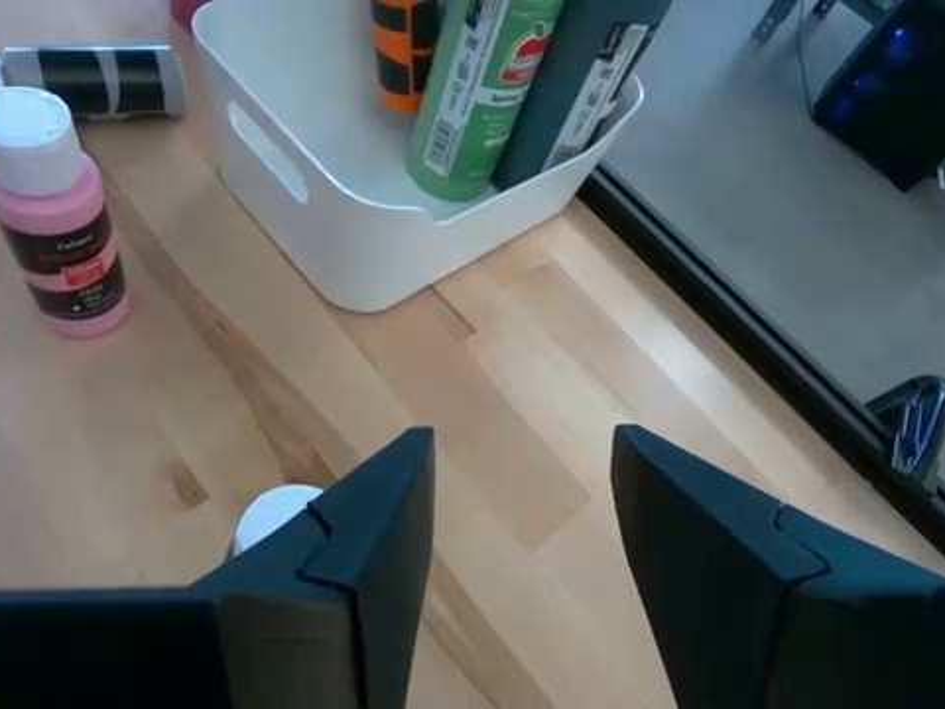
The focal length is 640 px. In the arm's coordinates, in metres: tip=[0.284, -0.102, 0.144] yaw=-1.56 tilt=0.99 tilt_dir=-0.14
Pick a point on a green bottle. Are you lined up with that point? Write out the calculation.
Green bottle: pixel (495, 32)
Going straight down, the gripper lands at: (405, 640)
Gap right in the image ~ 0.007 m
Gap up in the image ~ 0.227 m
Image right, in the arm's axes = (cos(yaw), sin(yaw)) = (cos(-1.56), sin(-1.56)) = (0.011, -1.000)
Image up, in the arm's axes = (-sin(yaw), cos(yaw)) = (1.000, 0.011)
Move = gap right * image right + gap up * image up = 0.007 * (0.011, -1.000) + 0.227 * (1.000, 0.011) = (0.227, -0.005) m
Target = tip + move = (0.284, -0.102) + (0.227, -0.005) = (0.511, -0.107) m
Distance to move = sqrt(0.227**2 + (-0.005)**2) = 0.227 m
Lined up (within 0.02 m)? 0.227 >= 0.02, so no
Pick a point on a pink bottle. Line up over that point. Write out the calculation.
Pink bottle: pixel (44, 188)
Going straight down, the gripper lands at: (405, 640)
Gap right in the image ~ -0.135 m
Gap up in the image ~ 0.108 m
Image right, in the arm's axes = (cos(yaw), sin(yaw)) = (cos(-1.56), sin(-1.56)) = (0.011, -1.000)
Image up, in the arm's axes = (-sin(yaw), cos(yaw)) = (1.000, 0.011)
Move = gap right * image right + gap up * image up = -0.135 * (0.011, -1.000) + 0.108 * (1.000, 0.011) = (0.107, 0.136) m
Target = tip + move = (0.284, -0.102) + (0.107, 0.136) = (0.391, 0.034) m
Distance to move = sqrt(0.107**2 + 0.136**2) = 0.173 m
Lined up before the move (within 0.02 m)? 0.173 >= 0.02, so no
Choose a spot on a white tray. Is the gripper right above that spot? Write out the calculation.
White tray: pixel (373, 237)
Going straight down, the gripper lands at: (405, 640)
Gap right in the image ~ -0.032 m
Gap up in the image ~ 0.135 m
Image right, in the arm's axes = (cos(yaw), sin(yaw)) = (cos(-1.56), sin(-1.56)) = (0.011, -1.000)
Image up, in the arm's axes = (-sin(yaw), cos(yaw)) = (1.000, 0.011)
Move = gap right * image right + gap up * image up = -0.032 * (0.011, -1.000) + 0.135 * (1.000, 0.011) = (0.135, 0.033) m
Target = tip + move = (0.284, -0.102) + (0.135, 0.033) = (0.419, -0.069) m
Distance to move = sqrt(0.135**2 + 0.033**2) = 0.139 m
Lined up (within 0.02 m)? 0.139 >= 0.02, so no
